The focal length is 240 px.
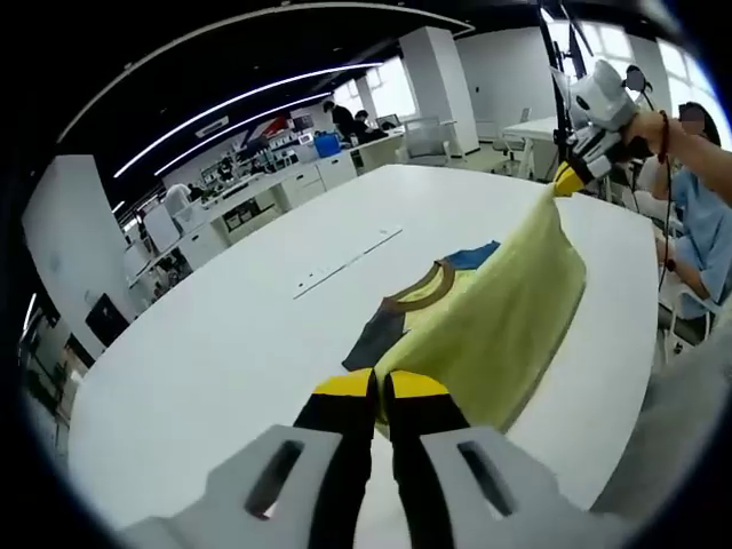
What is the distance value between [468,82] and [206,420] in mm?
5412

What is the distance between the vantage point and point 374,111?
200.99 inches

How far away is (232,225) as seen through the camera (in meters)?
4.053

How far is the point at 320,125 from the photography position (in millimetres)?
5172

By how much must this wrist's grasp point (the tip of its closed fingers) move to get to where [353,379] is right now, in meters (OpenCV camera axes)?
(-0.008, 0.000, -0.020)

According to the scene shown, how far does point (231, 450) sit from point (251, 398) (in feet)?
0.313

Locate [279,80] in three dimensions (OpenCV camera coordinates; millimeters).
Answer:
(-1923, -3758, 3372)

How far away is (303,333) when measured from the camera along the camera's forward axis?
39.1 cm

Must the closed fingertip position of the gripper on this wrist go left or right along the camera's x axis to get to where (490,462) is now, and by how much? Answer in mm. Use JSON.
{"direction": "right", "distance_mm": 34}

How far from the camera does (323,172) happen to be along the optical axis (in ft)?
7.361

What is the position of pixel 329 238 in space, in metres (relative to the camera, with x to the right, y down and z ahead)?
(-0.128, -0.088, 0.644)

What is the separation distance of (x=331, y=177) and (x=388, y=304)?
87.54 inches

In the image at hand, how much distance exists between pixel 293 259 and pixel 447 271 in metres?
0.403

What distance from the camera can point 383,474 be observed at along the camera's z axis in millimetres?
183

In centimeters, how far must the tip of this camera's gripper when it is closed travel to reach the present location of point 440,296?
25.9

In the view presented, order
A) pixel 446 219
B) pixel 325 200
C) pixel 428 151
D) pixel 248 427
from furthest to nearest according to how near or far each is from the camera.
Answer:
pixel 428 151
pixel 325 200
pixel 446 219
pixel 248 427

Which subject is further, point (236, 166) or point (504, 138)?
point (236, 166)

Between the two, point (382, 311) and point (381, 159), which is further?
point (381, 159)

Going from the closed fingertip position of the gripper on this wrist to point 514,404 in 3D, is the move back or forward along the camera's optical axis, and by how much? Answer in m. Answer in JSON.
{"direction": "forward", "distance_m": 0.060}

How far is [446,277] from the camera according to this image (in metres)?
0.391

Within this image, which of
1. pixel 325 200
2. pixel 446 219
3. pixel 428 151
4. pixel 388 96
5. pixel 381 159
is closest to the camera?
pixel 446 219

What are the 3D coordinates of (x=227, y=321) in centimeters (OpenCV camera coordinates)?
(-35.4, 12.0, 48.3)

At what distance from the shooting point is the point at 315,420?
7.2cm

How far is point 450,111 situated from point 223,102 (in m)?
4.212

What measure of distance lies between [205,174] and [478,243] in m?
6.293

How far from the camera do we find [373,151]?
10.119ft
